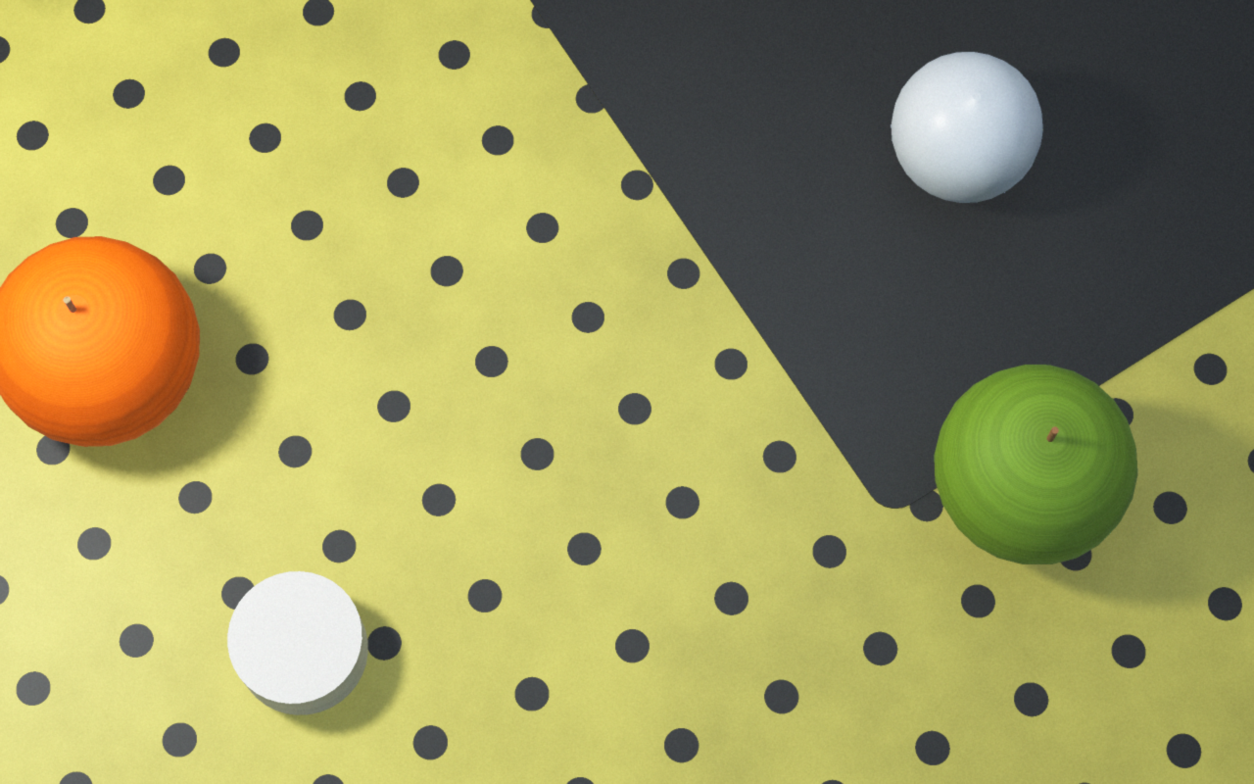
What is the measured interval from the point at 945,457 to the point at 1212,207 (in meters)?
0.166

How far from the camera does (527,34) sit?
0.995 meters

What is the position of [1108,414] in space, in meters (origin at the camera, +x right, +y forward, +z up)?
(0.169, 0.886, -0.008)

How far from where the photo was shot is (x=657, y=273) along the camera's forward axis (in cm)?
96.4

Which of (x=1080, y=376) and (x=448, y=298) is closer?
(x=1080, y=376)

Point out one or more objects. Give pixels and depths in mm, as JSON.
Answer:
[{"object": "cylinder", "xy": [298, 643], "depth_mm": 897}]

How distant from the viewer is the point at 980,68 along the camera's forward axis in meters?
0.931

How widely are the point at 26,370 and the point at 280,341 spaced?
106mm

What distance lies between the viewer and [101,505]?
937 millimetres

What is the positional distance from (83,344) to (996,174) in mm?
337

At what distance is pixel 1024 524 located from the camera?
0.877 meters

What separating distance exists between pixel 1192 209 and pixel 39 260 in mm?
435

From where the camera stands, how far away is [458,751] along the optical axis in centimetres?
90.9

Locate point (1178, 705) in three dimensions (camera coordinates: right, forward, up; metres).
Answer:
(0.200, 0.914, -0.114)

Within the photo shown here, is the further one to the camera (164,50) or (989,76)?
(164,50)

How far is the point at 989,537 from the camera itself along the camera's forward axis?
0.889 meters

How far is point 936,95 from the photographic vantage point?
3.046 feet
